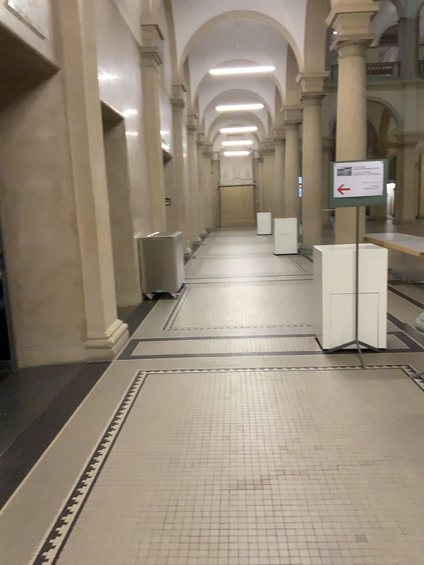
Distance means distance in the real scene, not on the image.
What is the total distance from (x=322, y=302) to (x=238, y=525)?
272cm

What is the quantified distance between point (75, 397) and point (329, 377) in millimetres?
2076

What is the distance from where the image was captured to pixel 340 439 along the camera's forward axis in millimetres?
2920

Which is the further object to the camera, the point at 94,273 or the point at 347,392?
the point at 94,273

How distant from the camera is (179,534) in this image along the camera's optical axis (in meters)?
2.15

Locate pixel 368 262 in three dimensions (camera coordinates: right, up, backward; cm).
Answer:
(148, 17, -446)

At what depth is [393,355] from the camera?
4438 mm

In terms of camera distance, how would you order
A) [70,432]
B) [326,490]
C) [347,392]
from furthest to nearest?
[347,392]
[70,432]
[326,490]

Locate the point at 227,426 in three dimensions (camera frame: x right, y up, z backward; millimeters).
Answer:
(98, -975, -3162)

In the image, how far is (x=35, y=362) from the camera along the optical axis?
14.9 feet

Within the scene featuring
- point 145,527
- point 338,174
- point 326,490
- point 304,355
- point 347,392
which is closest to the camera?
point 145,527

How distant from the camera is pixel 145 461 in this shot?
277 centimetres

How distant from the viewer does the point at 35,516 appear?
7.60 feet

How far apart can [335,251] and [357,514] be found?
2682mm

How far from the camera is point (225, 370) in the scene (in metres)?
4.22

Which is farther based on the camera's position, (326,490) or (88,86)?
(88,86)

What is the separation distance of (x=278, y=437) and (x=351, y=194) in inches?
89.0

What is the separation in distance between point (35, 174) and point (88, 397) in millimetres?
2091

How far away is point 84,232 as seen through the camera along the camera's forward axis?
14.9 feet

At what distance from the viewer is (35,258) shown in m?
4.43

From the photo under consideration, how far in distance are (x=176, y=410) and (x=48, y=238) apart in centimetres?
211

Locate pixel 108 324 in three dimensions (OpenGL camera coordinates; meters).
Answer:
(-1.10, -0.46, -4.94)

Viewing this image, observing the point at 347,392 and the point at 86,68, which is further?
the point at 86,68
